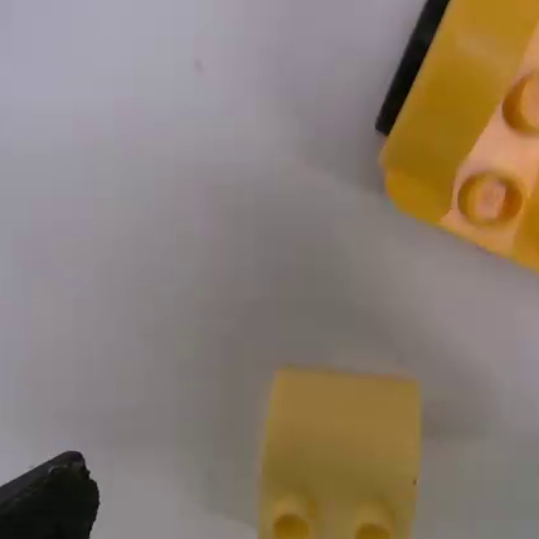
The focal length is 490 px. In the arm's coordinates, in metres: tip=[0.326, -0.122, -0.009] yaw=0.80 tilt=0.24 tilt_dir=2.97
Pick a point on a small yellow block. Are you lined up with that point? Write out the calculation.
Small yellow block: at (344, 431)
Going straight down, the gripper lands at: (328, 481)
Error right in the image ~ 0.003 m
Error up in the image ~ 0.010 m
Image right, in the arm's axes = (cos(yaw), sin(yaw)) = (cos(0.80), sin(0.80)) = (0.697, 0.717)
Image up, in the arm's axes = (-sin(yaw), cos(yaw)) = (-0.717, 0.697)
Move = error right * image right + error up * image up = 0.003 * (0.697, 0.717) + 0.010 * (-0.717, 0.697) = (-0.005, 0.009) m
Goal = tip + move = (0.326, -0.122) + (-0.005, 0.009) = (0.321, -0.113) m
Distance to move = sqrt((-0.005)**2 + 0.009**2) = 0.010 m
Lined up (within 0.02 m)? 0.010 < 0.02, so yes
